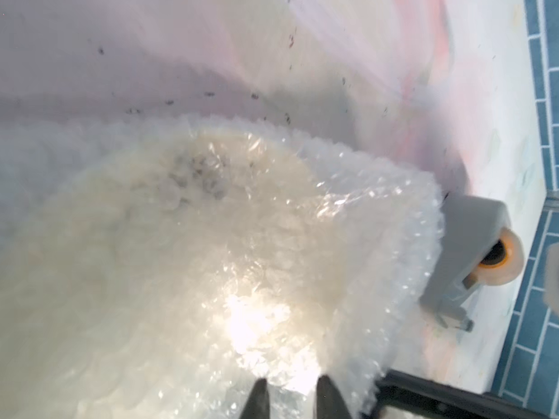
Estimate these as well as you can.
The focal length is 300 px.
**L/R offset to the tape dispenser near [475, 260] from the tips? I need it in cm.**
15.1 centimeters right

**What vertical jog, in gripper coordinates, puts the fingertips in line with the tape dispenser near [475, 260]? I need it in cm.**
7.2 centimeters down

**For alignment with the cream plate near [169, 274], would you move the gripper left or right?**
left

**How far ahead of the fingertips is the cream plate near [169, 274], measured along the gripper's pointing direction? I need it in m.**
0.030 meters

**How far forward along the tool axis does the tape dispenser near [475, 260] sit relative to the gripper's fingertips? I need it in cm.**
14.5 centimeters

